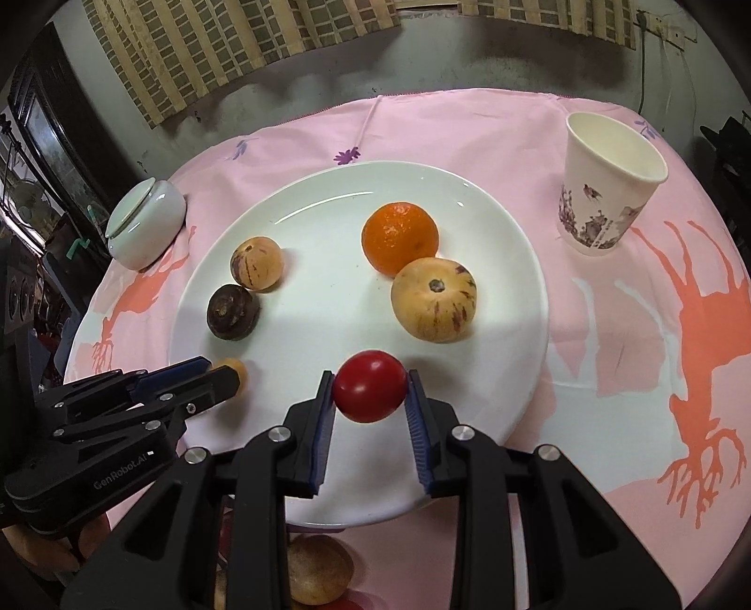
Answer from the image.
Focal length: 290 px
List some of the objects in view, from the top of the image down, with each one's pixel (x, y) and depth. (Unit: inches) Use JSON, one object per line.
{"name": "white ceramic jar", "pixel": [146, 221], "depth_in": 10.9}
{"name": "small yellow fruit", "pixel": [256, 264], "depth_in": 7.5}
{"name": "small yellow fruit", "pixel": [433, 299], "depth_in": 5.5}
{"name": "white plate", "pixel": [329, 306], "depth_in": 7.7}
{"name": "dark brown mushroom", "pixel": [233, 311], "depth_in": 7.4}

